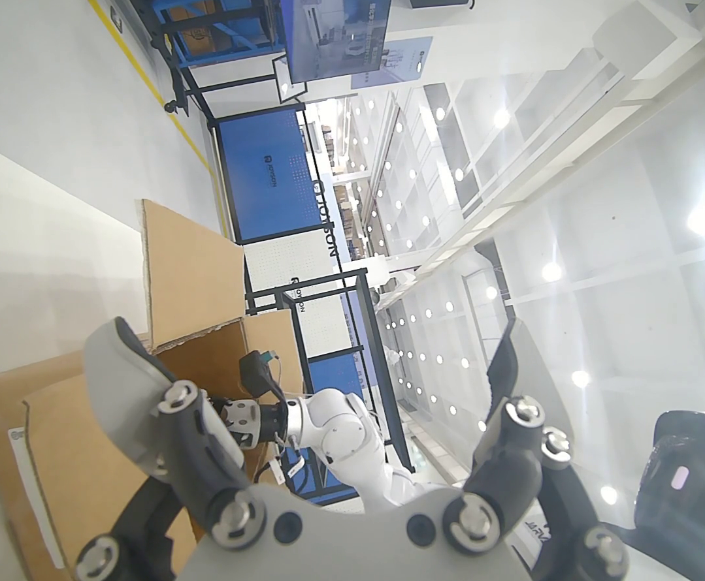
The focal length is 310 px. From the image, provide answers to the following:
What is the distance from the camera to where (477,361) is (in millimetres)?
5757

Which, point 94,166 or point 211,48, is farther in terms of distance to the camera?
point 211,48

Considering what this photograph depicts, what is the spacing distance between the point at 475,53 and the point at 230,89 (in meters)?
2.69

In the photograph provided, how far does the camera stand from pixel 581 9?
10.323 ft

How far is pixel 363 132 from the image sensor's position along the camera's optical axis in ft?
18.78

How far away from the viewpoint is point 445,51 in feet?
10.99

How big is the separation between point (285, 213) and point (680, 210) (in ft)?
15.11

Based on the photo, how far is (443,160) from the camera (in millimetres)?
5476

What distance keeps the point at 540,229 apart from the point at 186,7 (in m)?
4.96

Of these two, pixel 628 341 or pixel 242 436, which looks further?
pixel 628 341

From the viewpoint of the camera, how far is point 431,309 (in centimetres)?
662.7

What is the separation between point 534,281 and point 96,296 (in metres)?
5.49

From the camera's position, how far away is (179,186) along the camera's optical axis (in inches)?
93.27

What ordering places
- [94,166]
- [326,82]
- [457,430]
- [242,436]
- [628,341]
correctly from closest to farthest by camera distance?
[242,436], [94,166], [326,82], [628,341], [457,430]

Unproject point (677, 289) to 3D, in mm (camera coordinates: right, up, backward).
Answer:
(3762, 26, -3369)

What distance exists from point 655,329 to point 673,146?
2.21m

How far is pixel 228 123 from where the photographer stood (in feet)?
11.70

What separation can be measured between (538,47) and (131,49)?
402.4cm

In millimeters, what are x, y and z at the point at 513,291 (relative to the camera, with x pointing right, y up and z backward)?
(2680, -14, -5154)

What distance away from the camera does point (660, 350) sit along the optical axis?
3468 mm

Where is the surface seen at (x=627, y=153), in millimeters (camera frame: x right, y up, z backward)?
(3514, 1760, -3844)

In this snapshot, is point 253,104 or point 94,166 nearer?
point 94,166

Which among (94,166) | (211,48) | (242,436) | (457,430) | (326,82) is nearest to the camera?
(242,436)
